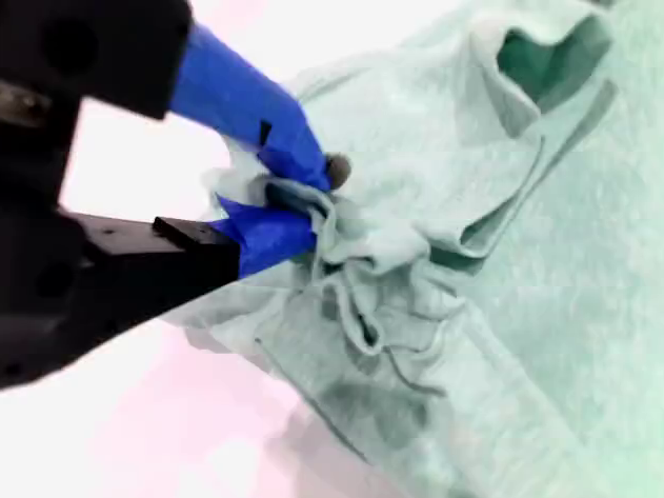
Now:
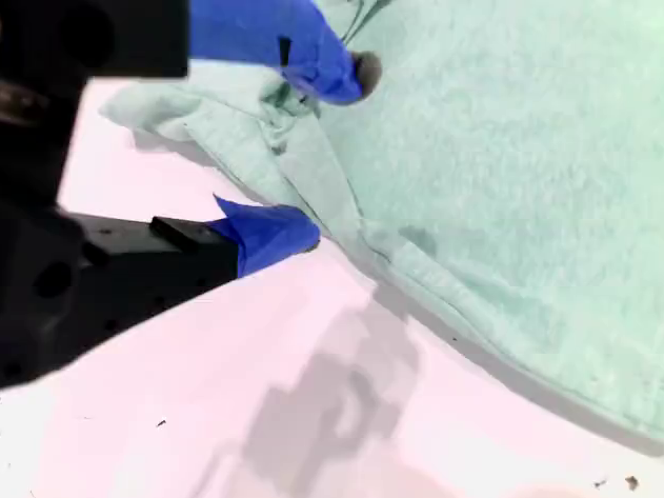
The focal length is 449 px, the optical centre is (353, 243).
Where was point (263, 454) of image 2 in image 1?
out of view
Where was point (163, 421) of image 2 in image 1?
out of view
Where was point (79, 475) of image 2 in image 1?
out of view
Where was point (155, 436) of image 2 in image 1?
out of view
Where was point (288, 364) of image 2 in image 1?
out of view
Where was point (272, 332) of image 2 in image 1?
out of view
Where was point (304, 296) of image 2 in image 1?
out of view
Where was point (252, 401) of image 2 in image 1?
out of view
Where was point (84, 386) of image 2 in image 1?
out of view
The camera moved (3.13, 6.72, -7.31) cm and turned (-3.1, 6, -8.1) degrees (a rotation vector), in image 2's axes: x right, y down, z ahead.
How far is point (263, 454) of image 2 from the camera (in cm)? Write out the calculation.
Match in image 1: out of view, so can't triangulate
Depth ≈ 16.7 cm
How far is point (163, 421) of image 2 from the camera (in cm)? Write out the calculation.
Match in image 1: out of view, so can't triangulate
Depth ≈ 19.7 cm
